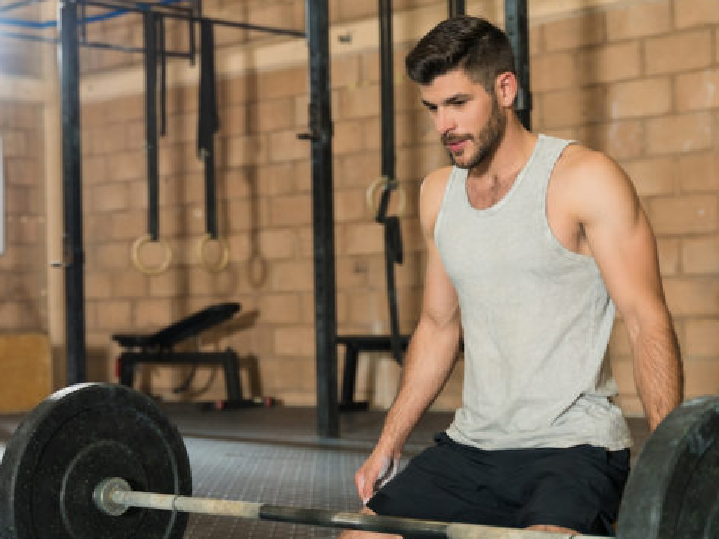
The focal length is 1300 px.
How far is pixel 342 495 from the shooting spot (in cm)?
415

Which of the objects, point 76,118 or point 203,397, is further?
point 203,397

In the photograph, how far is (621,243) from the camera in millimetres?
2366

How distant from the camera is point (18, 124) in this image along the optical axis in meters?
9.23

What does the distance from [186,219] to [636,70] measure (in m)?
3.36

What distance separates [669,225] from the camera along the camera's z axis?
648 centimetres

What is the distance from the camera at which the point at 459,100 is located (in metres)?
2.42

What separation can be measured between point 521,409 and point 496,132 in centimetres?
54

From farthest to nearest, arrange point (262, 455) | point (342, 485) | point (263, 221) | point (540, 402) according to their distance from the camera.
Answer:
point (263, 221) → point (262, 455) → point (342, 485) → point (540, 402)

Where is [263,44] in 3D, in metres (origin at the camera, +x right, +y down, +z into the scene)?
(-0.61, -1.44, 8.30)

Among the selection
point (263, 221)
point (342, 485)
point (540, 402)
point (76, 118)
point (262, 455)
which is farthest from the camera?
point (263, 221)

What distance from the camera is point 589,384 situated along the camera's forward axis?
8.13 feet

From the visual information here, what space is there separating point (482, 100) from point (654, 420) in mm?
667

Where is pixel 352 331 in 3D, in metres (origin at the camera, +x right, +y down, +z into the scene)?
(-0.04, 0.37, 7.78)

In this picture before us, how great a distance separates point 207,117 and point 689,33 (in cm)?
289

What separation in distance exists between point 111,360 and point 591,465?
703 cm

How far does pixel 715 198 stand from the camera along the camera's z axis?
634 cm

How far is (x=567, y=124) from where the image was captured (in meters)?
6.87

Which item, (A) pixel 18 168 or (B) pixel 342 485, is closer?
(B) pixel 342 485

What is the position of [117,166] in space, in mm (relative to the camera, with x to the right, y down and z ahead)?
(-1702, -721, 9076)

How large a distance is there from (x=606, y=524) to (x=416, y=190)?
17.1 feet

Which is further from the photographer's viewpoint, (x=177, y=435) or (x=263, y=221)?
(x=263, y=221)

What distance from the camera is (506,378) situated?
2.55 metres
